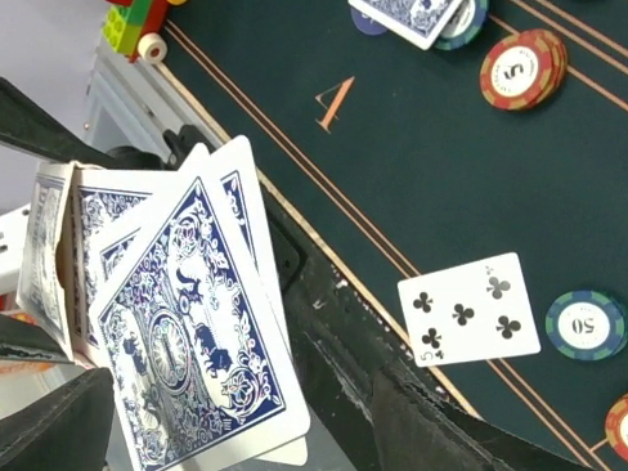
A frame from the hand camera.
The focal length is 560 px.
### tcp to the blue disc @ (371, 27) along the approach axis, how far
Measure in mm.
325 millimetres

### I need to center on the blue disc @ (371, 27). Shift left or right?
right

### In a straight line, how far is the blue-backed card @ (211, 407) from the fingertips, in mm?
23 millimetres

